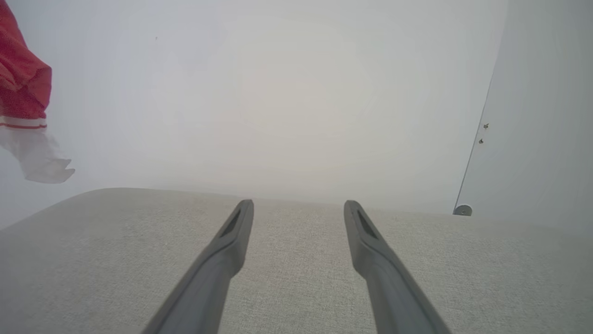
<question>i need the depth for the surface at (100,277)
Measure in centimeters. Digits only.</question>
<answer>27.6</answer>
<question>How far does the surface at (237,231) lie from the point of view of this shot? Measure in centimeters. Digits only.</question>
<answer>8.6</answer>
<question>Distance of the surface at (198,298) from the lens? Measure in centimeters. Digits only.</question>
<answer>6.4</answer>
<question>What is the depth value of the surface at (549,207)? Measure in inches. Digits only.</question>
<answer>21.9</answer>
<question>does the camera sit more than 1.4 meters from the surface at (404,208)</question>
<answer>Nope.</answer>
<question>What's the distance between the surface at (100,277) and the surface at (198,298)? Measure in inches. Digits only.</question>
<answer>12.5</answer>
